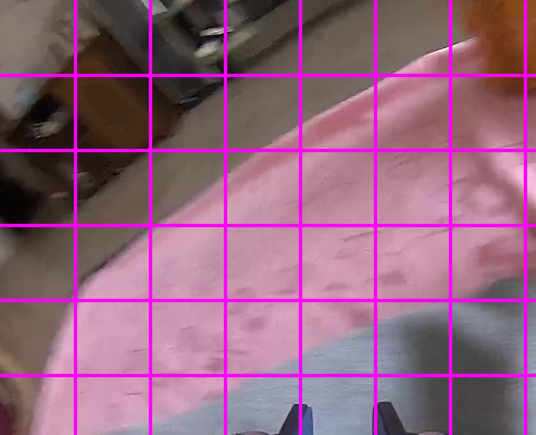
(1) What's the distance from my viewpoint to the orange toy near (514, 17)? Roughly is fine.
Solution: Around 272 millimetres.
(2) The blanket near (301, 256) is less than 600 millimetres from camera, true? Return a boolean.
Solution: True
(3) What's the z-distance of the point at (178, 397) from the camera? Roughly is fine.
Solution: Around 328 millimetres.
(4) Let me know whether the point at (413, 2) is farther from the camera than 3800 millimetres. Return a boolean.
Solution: False
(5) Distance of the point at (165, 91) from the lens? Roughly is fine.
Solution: Around 2282 millimetres.
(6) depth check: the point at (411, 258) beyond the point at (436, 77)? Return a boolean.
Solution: False
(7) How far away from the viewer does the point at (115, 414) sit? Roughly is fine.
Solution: Around 365 millimetres.
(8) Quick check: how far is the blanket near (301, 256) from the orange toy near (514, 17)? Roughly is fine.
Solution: Around 228 millimetres.
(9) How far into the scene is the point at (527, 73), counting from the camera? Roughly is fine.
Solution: Around 296 millimetres.
